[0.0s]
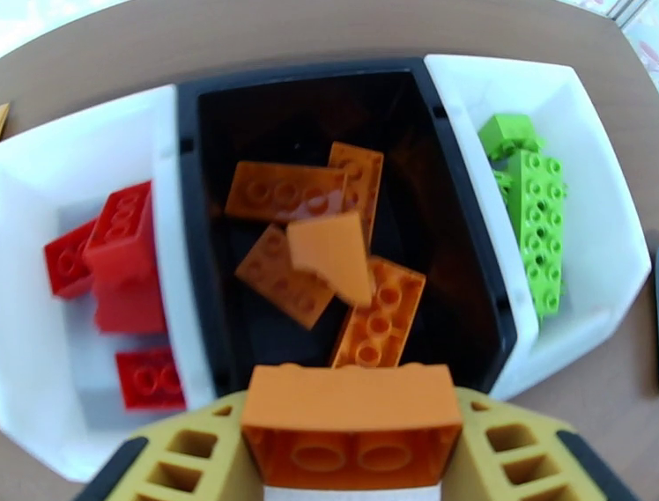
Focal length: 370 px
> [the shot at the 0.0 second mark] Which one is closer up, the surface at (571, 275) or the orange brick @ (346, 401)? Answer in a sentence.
In the comparison between the surface at (571, 275) and the orange brick @ (346, 401), the closer to the camera is the orange brick @ (346, 401).
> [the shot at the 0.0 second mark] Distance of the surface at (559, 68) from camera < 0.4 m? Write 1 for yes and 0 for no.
1
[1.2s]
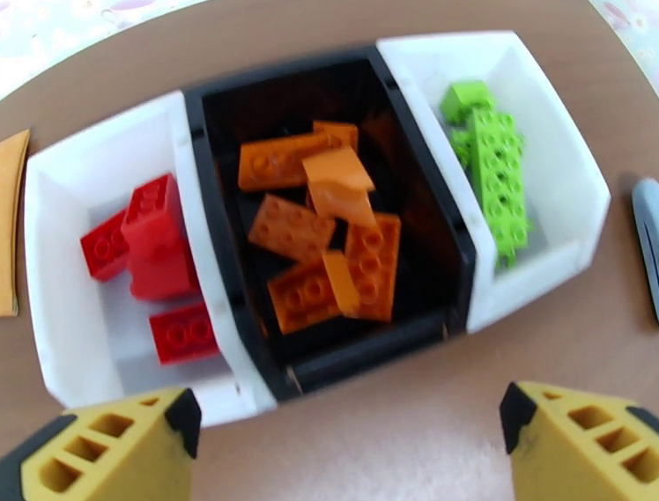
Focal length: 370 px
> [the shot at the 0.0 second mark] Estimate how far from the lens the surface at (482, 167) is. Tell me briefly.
The camera depth at the surface at (482, 167) is 0.150 m.
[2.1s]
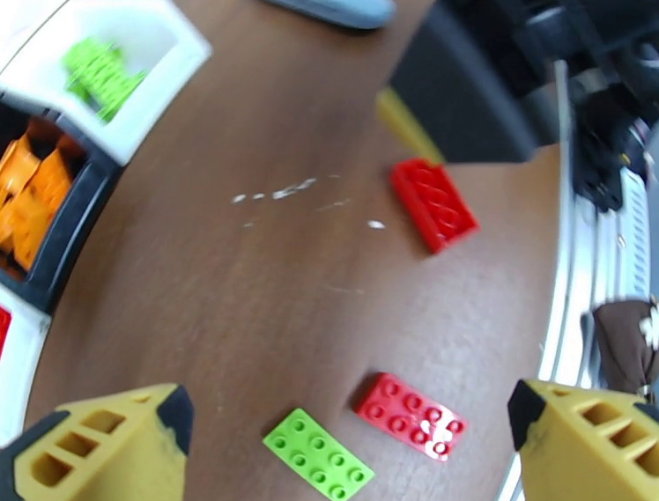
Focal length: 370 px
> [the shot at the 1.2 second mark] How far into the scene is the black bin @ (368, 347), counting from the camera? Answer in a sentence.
Measured from the camera, the black bin @ (368, 347) is 0.191 m away.
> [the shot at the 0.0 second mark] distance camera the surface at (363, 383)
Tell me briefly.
The surface at (363, 383) sits 0.075 m from the camera.
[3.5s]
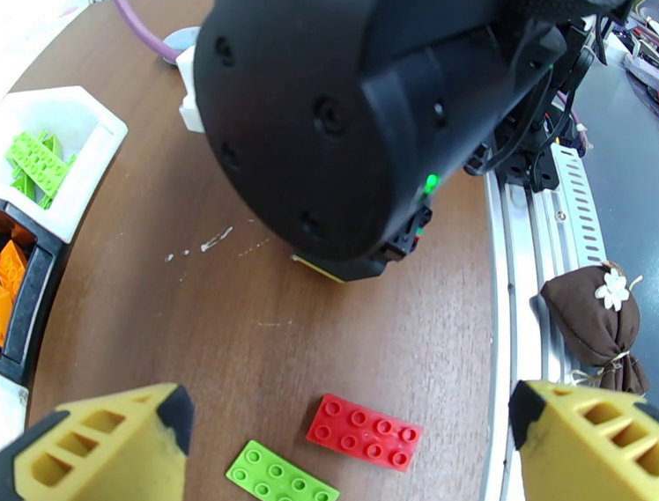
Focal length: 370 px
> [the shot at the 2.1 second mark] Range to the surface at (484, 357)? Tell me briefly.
The surface at (484, 357) sits 0.229 m from the camera.
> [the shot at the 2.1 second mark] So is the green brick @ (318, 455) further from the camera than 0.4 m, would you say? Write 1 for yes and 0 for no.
0
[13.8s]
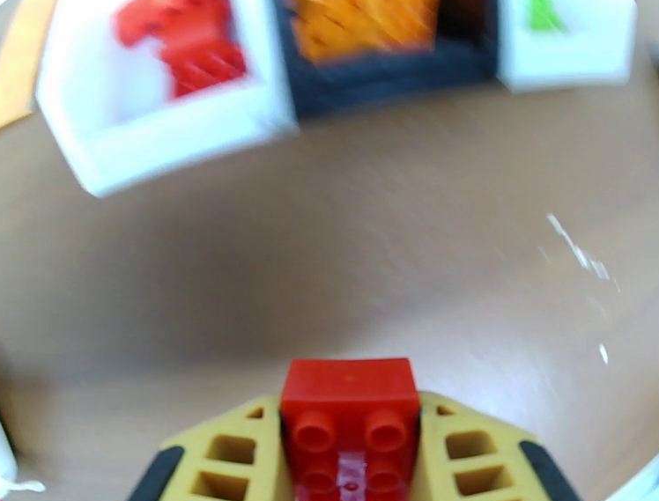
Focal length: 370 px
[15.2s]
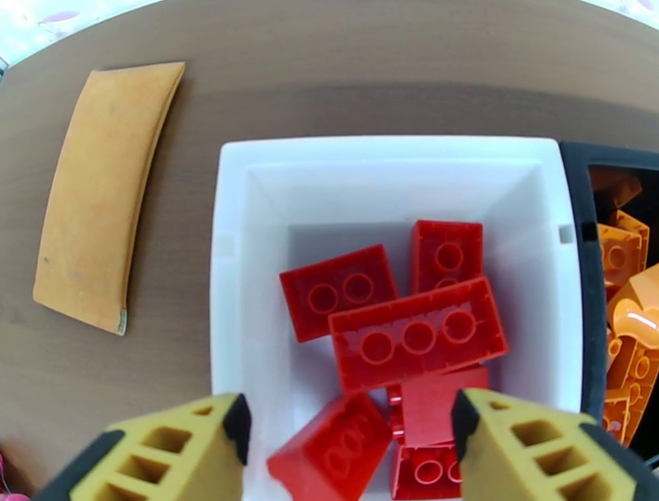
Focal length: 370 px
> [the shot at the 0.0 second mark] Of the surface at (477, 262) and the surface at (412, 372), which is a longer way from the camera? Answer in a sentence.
Out of the surface at (477, 262) and the surface at (412, 372), the one further from the camera is the surface at (477, 262).
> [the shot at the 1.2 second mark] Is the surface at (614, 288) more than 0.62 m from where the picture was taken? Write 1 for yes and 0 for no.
0
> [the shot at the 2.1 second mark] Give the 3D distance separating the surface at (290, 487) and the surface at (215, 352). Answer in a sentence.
The straight-line distance between the surface at (290, 487) and the surface at (215, 352) is 0.100 m.
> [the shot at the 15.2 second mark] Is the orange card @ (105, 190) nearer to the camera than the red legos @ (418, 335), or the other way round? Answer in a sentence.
Looking at the red legos @ (418, 335) and the orange card @ (105, 190), the camera sits closer to the red legos.
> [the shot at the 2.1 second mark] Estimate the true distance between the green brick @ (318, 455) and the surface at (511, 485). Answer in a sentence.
The segment joining the green brick @ (318, 455) and the surface at (511, 485) has a length of 0.146 m.
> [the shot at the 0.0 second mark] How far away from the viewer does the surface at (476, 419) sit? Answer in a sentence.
In camera coordinates, the surface at (476, 419) has a depth of 0.071 m.
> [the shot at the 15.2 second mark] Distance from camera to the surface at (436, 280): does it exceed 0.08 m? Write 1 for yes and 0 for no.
1
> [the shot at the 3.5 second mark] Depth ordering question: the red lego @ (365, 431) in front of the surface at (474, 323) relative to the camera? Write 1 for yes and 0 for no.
1
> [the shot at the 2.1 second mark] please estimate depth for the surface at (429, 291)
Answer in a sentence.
The z-distance from the camera to the surface at (429, 291) is 0.242 m.
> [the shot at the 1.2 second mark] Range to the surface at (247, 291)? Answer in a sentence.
The surface at (247, 291) has a depth from the camera of 0.161 m.
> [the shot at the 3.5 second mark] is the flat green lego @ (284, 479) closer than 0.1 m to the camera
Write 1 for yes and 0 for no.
0
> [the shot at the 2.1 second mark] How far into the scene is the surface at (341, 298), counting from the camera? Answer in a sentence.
The camera is separated from the surface at (341, 298) by 0.237 m.
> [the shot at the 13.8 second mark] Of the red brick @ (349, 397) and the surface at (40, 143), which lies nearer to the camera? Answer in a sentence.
The red brick @ (349, 397) and the surface at (40, 143) differ in depth, and the closer of them is the red brick @ (349, 397).
